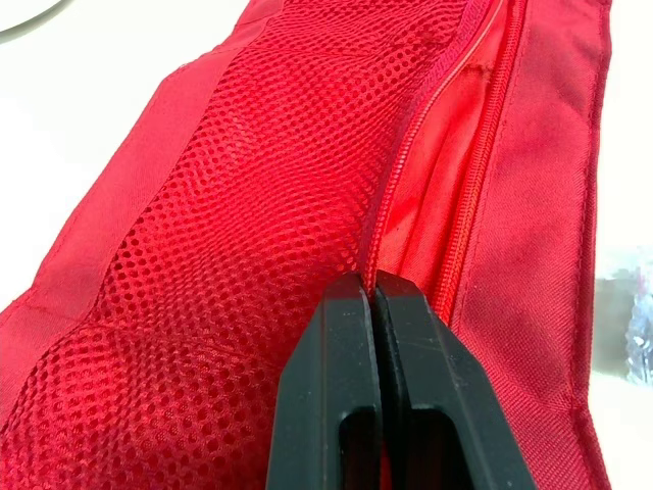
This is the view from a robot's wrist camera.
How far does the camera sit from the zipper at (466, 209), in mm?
117 millimetres

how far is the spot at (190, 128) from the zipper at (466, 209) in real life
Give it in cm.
10.3 centimetres

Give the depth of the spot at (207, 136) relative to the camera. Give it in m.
0.144 metres

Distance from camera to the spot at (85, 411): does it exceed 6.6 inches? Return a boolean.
False

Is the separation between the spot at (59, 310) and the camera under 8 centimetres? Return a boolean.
False

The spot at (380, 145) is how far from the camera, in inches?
4.8 inches

